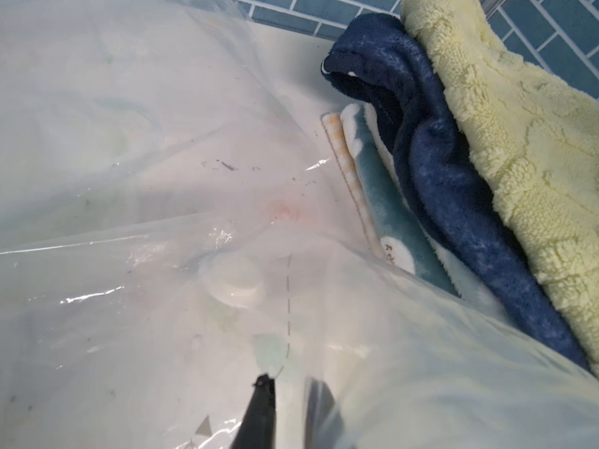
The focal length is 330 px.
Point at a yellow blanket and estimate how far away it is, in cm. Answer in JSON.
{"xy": [592, 216], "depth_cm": 21.5}
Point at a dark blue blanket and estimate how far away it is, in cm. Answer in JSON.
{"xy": [430, 141], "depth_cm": 27.3}
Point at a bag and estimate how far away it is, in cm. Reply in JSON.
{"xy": [85, 191], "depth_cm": 26.2}
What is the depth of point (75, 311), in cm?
22.3
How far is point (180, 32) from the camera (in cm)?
39.2
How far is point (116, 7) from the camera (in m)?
0.367
